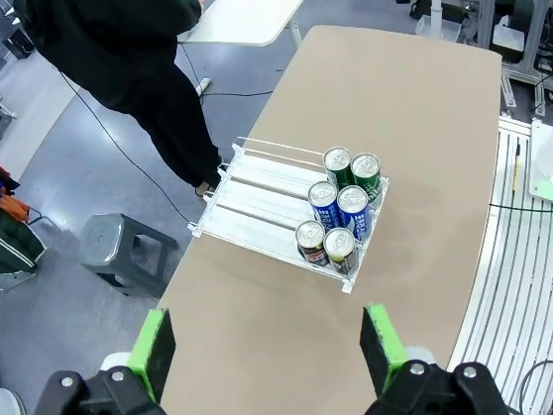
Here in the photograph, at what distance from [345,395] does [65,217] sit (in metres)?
2.343

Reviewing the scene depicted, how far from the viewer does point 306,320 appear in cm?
65.5

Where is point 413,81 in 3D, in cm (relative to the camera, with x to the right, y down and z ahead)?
(35.6, -32.3, 83.5)

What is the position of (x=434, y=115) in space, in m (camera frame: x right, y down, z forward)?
(0.378, -0.218, 0.775)

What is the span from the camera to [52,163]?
2.589 metres

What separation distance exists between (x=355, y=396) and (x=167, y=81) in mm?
1134

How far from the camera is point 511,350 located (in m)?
0.618

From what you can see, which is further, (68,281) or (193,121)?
(68,281)

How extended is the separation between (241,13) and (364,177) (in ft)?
3.093

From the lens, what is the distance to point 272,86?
7.395ft

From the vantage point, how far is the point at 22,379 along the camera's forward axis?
1708 millimetres

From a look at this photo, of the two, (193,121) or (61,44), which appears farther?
(193,121)

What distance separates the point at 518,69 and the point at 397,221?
65.63 inches

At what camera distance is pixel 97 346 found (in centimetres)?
171.2

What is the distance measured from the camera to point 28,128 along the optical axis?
306.0 cm

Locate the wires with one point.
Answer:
[237,94]

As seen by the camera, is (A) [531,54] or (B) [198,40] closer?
(B) [198,40]

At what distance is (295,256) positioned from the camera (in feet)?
2.333
